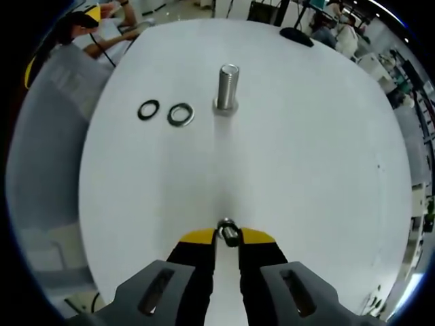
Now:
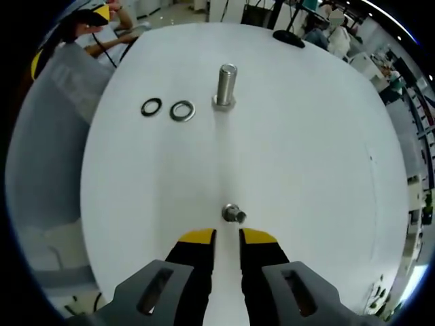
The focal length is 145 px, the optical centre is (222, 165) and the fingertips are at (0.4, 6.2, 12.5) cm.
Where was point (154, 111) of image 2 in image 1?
[151, 114]
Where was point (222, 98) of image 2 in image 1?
[223, 101]
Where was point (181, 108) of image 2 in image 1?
[179, 111]
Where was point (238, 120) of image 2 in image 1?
[240, 124]
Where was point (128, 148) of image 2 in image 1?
[125, 154]
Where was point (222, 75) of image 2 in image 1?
[223, 76]
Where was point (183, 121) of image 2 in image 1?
[182, 125]
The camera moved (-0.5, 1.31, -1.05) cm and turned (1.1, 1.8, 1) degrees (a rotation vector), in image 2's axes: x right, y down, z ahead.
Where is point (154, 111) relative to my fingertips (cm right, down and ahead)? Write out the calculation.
In image 1: (151, 114)
Lens distortion: too large to triangulate
Depth by eye: about 17.9 cm
Right of the camera: about -9.6 cm
Down from the camera: about -7.8 cm
From the fingertips = (right, down, depth) - fingertips = (-9.6, -7.8, 17.9) - (0.4, 6.2, 12.5) = (-10.0, -14.0, 5.4) cm
Between the fingers? no
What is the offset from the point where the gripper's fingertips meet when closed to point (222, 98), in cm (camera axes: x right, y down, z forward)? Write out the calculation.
In image 1: (223, 101)
Lens distortion: small
With the camera's turn undone = (223, 101) rotated by (-1.1, -1.8, -1) degrees = (217, 104)
Shift in y = 104 - 98 = 6 px, too small to triangulate
Depth by eye: about 16.8 cm
Right of the camera: about 0.0 cm
Down from the camera: about -8.5 cm
From the fingertips = (right, down, depth) - fingertips = (0.0, -8.5, 16.8) - (0.4, 6.2, 12.5) = (-0.4, -14.7, 4.3) cm
Between the fingers? no
